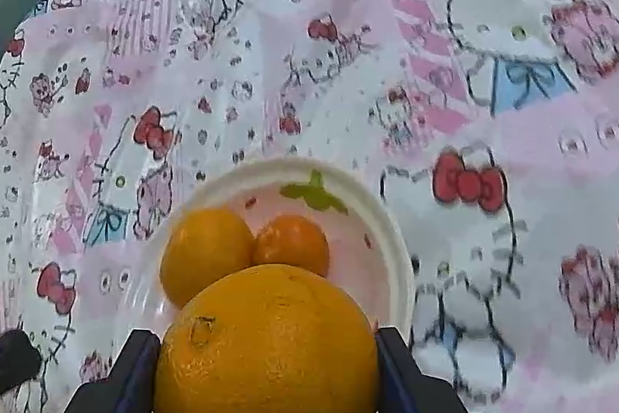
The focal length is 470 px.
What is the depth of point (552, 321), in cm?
17.8
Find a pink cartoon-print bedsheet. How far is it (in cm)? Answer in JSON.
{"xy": [574, 1], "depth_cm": 21.0}
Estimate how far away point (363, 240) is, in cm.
24.5
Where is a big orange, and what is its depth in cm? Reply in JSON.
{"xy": [267, 377], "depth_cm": 9.3}
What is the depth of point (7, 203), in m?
0.48
